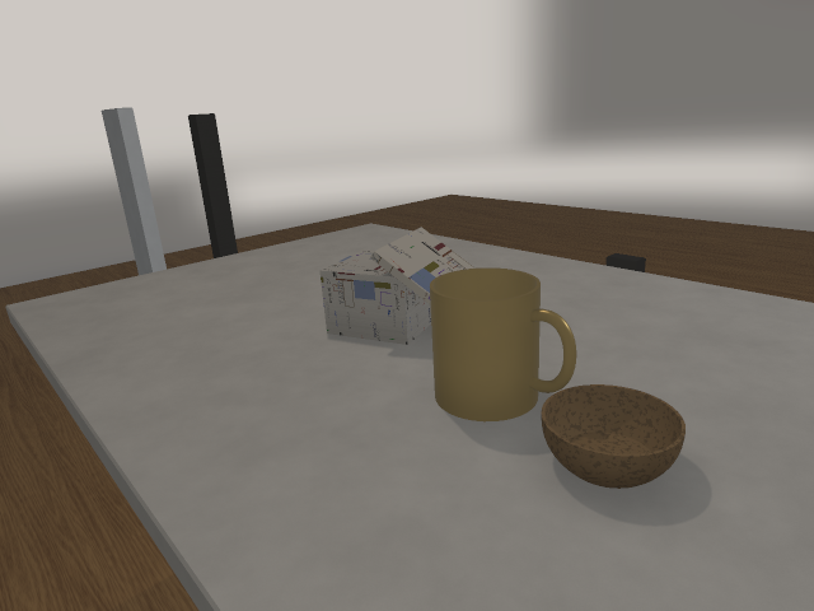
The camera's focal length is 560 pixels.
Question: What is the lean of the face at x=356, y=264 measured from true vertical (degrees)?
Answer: 90

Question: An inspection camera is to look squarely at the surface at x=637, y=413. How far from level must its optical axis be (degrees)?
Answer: 18

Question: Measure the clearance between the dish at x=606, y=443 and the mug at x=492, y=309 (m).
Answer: 0.009

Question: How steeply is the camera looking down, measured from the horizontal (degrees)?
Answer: 20

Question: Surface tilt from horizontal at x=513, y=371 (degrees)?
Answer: 90

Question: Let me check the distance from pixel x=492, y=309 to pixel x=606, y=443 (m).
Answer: 0.129

